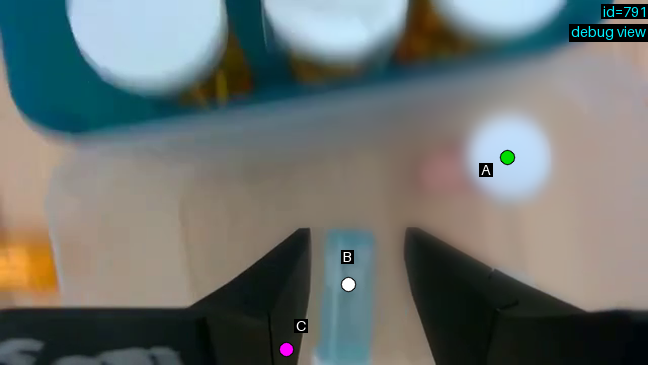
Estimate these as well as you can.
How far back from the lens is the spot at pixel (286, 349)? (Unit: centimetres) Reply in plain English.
It's roughly 7.0cm from the lens.

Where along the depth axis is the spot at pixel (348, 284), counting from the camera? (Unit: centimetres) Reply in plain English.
Maybe 16.3cm.

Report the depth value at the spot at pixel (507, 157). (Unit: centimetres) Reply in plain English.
I'd say 10.2cm.

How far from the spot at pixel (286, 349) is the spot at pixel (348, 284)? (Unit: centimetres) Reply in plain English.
Somewhere around 9.6cm.

